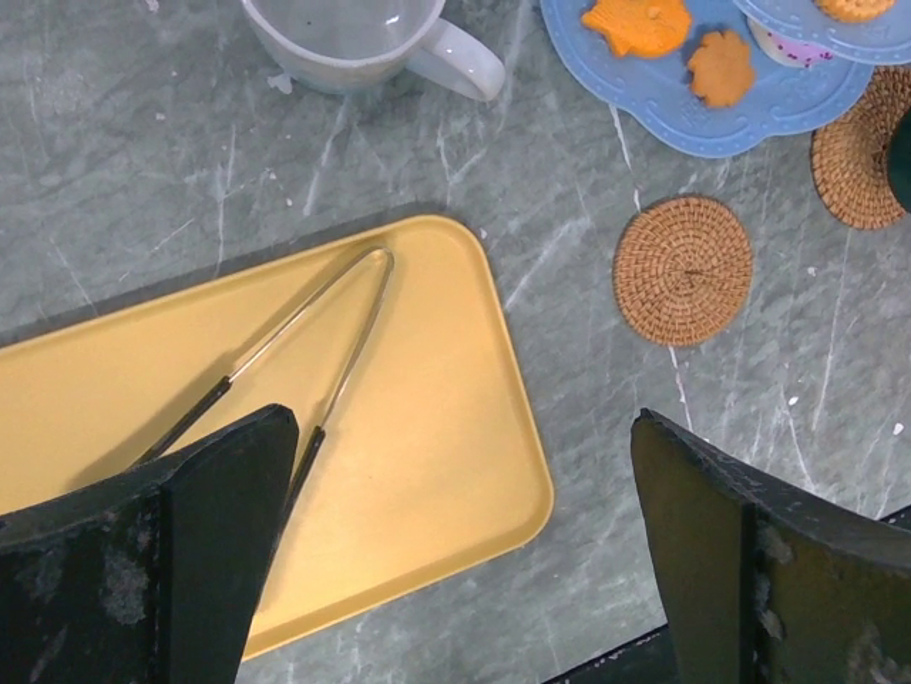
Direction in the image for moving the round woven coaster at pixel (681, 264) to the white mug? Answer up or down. up
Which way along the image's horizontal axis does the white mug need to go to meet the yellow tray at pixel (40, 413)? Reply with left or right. left
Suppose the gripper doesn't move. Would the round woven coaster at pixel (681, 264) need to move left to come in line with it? yes
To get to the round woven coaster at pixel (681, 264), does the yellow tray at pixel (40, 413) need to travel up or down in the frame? up
